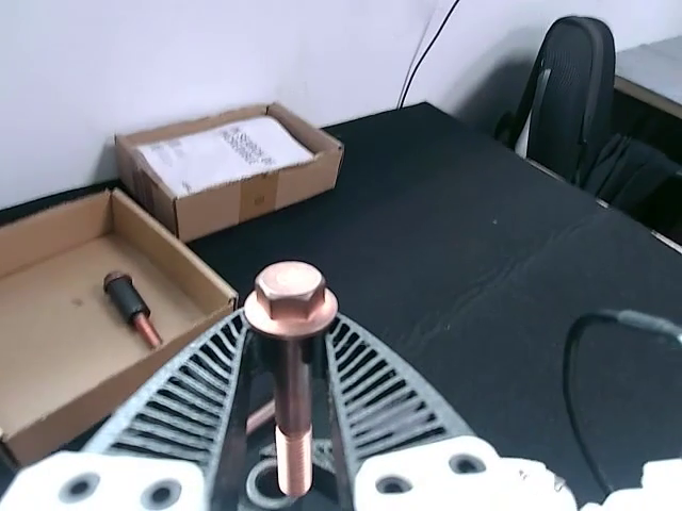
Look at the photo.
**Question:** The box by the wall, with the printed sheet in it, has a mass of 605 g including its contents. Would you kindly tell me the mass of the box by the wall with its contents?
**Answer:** The box and its contents have a mass of 605 g.

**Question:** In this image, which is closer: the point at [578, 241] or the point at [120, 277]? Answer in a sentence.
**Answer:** That's the point at [120, 277].

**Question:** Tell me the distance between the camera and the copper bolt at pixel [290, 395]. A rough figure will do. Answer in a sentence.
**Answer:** The camera is 13 cm from the copper bolt at pixel [290, 395].

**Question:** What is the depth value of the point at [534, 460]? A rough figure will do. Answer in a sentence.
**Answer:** Its depth is about 34 cm.

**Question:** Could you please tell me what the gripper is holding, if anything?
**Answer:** A copper-coloured hex-head bolt

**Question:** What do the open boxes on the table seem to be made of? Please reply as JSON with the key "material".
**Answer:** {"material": "cardboard"}

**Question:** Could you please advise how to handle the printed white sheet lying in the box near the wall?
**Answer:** Lift it gently by its edges so that it doesn't crease or tear.

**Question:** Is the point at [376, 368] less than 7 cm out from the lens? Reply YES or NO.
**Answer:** NO

